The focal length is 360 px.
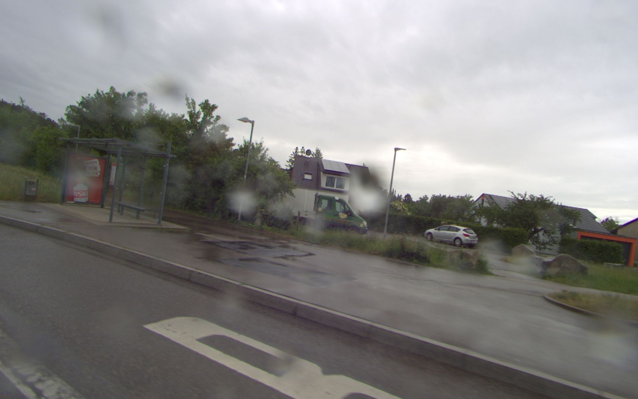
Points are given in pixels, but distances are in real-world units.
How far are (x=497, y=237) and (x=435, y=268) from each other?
19.1 metres

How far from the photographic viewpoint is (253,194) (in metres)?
18.4

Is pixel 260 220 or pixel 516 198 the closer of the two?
pixel 260 220

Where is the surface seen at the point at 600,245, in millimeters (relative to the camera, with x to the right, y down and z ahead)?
(21739, 3388, 26866)

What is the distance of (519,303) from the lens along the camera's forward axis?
618cm

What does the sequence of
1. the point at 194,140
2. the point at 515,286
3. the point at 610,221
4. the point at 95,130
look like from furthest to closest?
the point at 610,221 > the point at 95,130 > the point at 194,140 > the point at 515,286

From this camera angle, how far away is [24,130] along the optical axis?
38669 millimetres

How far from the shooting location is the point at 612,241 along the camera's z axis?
3198 cm

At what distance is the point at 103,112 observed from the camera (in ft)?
98.5

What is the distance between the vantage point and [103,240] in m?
7.59

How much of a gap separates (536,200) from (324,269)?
31.2 metres

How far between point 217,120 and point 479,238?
21.3 m

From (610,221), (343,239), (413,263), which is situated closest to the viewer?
(413,263)

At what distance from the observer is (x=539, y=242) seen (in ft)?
103

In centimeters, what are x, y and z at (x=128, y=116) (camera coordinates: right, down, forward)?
(-1732, -718, 3323)

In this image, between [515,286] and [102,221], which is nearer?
[515,286]

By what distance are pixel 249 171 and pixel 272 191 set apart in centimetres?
463

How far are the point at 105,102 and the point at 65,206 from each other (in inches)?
829

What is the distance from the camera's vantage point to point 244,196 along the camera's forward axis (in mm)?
16612

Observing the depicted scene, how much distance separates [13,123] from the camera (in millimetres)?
40800

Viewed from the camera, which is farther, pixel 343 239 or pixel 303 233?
pixel 303 233

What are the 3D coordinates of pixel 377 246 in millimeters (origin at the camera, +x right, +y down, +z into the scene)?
(2020, 1539, 12138)

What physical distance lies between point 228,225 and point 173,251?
885 cm
